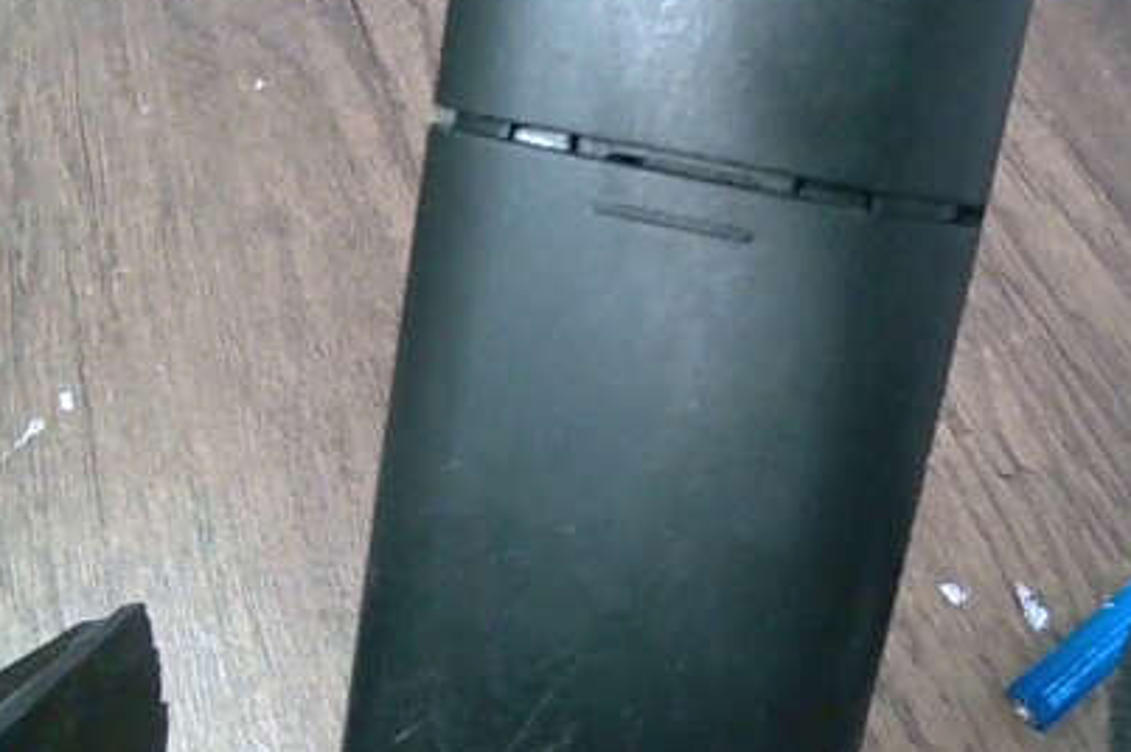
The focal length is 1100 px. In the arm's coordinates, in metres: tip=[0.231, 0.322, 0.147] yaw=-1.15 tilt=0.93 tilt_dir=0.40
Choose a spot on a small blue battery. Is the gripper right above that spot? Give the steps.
Small blue battery: at (1087, 658)
Going straight down, the gripper lands at: (678, 689)
Offset right in the picture ~ 0.033 m
Offset up in the picture ~ 0.002 m
Picture right, in the arm's axes = (cos(yaw), sin(yaw)) = (cos(-1.15), sin(-1.15)) = (0.408, -0.913)
Picture up, in the arm's axes = (-sin(yaw), cos(yaw)) = (0.913, 0.408)
Move = offset right * picture right + offset up * picture up = 0.033 * (0.408, -0.913) + 0.002 * (0.913, 0.408) = (0.015, -0.029) m
Target = tip + move = (0.231, 0.322) + (0.015, -0.029) = (0.246, 0.293) m
Length of the move = sqrt(0.015**2 + (-0.029)**2) = 0.033 m
Lined up (within 0.02 m)? 0.033 >= 0.02, so no
